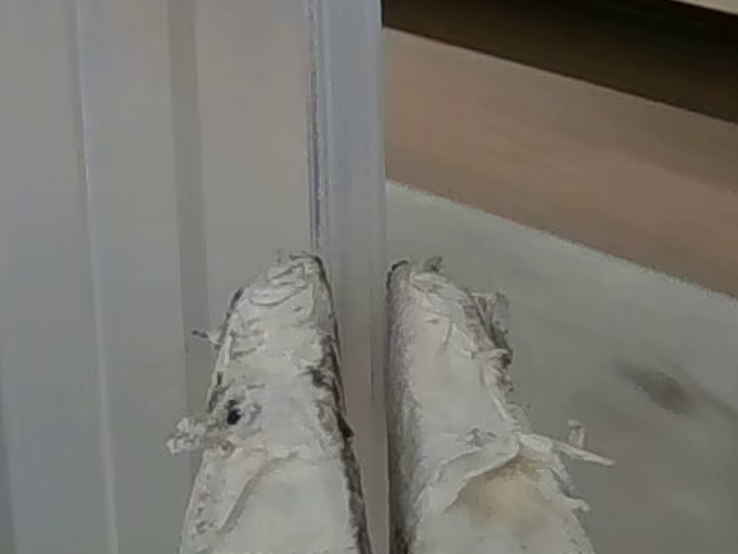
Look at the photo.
Question: Which one is less deep in the scene, the point at (661, 293) or the point at (471, 41)? Answer in a sentence.
Answer: The point at (661, 293) is in front.

Question: Which one is less deep in the scene, the point at (714, 129) or the point at (688, 338)? Answer in a sentence.
Answer: The point at (688, 338) is in front.

Question: Estimate, in the real 3D scene, the distance from the point at (707, 147) to the point at (562, 88). Tell me briefly.
Answer: approx 0.20 m

